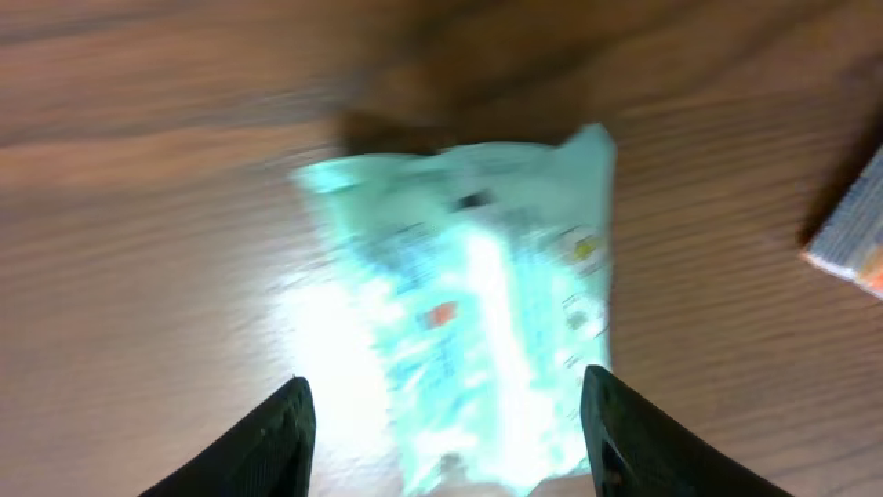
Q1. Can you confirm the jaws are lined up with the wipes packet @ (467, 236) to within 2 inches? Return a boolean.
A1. True

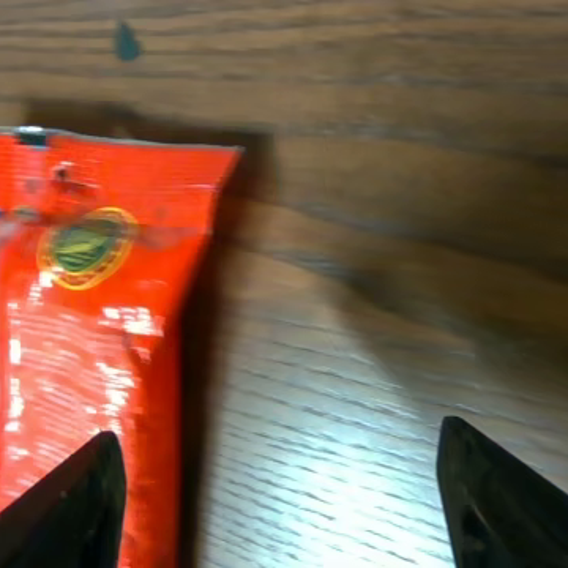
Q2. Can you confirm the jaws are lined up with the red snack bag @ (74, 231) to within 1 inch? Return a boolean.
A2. False

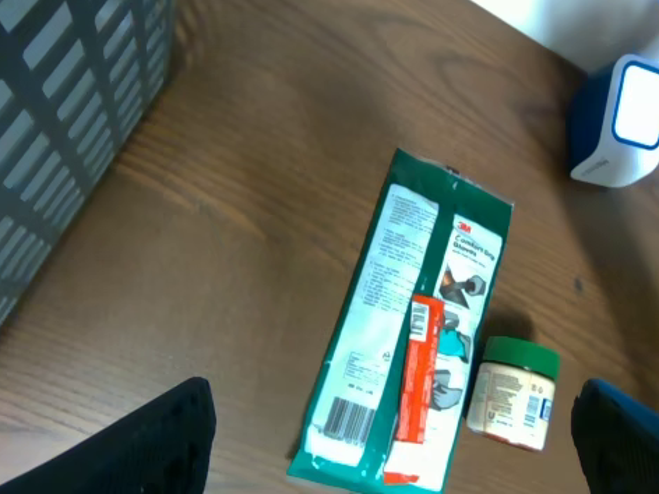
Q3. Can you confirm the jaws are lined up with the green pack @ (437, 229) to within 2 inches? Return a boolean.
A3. False

